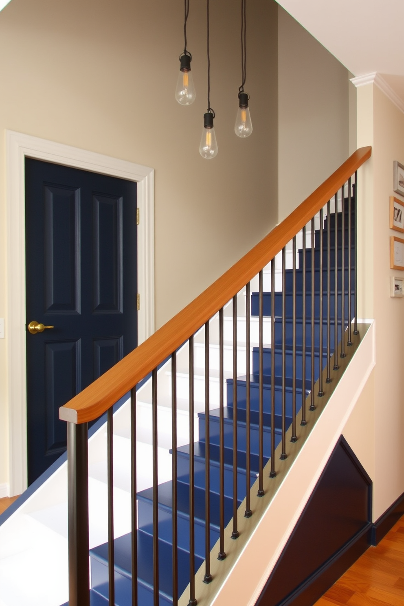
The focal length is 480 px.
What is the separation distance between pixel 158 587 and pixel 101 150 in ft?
8.47

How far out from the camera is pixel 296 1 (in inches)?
70.5

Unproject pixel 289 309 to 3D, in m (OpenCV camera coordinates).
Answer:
(0.53, 0.04, 2.91)

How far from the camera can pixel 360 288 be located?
233cm

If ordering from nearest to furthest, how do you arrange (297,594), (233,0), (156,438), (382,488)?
(156,438)
(297,594)
(382,488)
(233,0)

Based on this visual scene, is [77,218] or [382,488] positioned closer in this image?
[382,488]

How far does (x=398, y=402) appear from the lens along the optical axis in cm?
265

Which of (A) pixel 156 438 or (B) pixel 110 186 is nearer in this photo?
(A) pixel 156 438

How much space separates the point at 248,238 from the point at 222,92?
1.26 meters

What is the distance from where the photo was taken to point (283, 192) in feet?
15.3

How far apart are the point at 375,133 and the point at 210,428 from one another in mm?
1638

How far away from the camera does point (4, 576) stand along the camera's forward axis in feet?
5.78

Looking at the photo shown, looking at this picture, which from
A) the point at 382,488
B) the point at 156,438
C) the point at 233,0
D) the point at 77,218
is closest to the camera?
the point at 156,438

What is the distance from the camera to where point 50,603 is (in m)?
1.63

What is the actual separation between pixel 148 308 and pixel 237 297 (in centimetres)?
84

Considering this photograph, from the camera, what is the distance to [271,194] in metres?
4.61

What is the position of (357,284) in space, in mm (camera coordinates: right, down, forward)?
(762, -93, 2340)

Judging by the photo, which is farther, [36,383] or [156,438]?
[36,383]

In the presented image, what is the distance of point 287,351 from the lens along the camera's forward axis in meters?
2.44

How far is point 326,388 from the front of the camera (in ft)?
6.61

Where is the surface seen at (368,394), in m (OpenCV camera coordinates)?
(0.80, 0.44, 2.29)

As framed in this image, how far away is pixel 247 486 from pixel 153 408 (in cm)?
55

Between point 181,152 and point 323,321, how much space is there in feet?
6.18
